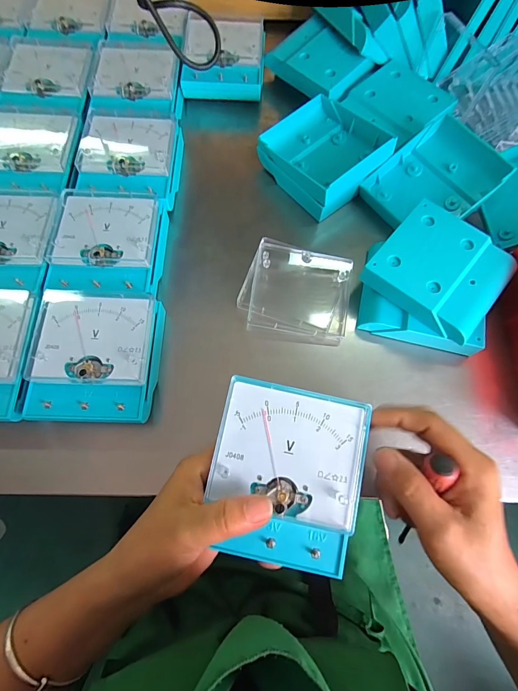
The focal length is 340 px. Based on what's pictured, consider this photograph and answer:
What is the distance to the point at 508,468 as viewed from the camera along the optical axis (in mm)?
304

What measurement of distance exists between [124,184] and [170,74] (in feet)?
0.520

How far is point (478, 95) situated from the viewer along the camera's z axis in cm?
45.6

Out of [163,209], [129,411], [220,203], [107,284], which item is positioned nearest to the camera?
[129,411]

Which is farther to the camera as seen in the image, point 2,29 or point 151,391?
point 2,29

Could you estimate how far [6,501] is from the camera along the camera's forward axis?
3.119 feet

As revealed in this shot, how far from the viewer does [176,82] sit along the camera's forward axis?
0.411 m

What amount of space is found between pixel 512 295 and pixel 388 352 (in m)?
0.133

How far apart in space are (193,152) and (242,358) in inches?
10.56

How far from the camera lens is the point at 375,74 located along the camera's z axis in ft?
1.402

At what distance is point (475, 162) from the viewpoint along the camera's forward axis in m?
0.366

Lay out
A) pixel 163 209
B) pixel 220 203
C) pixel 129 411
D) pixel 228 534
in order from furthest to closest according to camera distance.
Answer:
1. pixel 220 203
2. pixel 163 209
3. pixel 129 411
4. pixel 228 534

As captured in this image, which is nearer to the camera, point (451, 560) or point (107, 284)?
point (451, 560)

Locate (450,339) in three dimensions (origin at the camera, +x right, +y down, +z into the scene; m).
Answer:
(0.177, -0.005, 0.316)

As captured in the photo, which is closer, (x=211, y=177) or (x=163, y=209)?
(x=163, y=209)

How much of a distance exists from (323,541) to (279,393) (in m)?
0.101

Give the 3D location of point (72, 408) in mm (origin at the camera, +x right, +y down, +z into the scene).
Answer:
(-157, 54, 282)

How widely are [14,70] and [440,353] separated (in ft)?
1.908

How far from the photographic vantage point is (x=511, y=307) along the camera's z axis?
0.341 meters

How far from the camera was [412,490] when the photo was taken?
0.207 meters

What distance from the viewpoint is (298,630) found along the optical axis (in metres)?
0.310

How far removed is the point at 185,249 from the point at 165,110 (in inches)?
6.65

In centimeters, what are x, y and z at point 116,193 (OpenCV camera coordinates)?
(-14.9, -15.8, 35.3)
